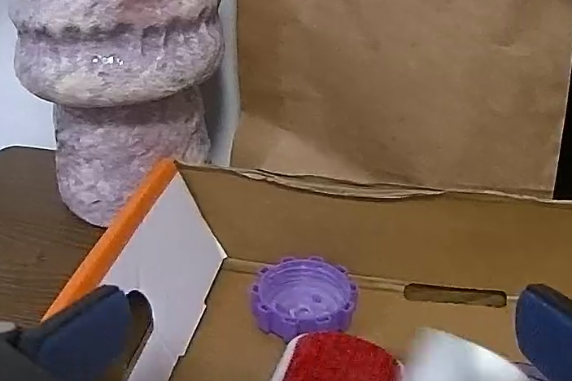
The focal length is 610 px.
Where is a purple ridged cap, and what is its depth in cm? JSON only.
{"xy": [300, 296], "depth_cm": 29.6}
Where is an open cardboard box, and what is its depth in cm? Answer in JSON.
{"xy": [491, 225], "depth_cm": 30.7}
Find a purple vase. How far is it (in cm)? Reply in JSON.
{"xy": [112, 20], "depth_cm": 29.7}
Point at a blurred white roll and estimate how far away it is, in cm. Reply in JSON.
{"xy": [462, 378], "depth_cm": 18.9}
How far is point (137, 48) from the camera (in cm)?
31.2
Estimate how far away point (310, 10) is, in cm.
34.6
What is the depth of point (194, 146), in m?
0.383
